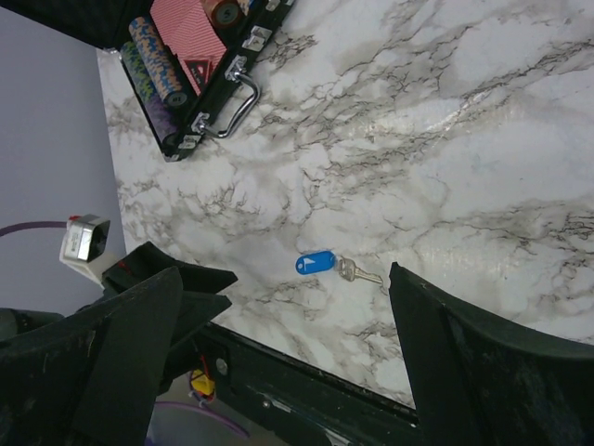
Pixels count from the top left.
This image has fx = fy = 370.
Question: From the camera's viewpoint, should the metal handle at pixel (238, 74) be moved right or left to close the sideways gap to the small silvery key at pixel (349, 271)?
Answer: right

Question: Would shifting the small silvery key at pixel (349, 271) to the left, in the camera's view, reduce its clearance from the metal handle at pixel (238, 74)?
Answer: yes

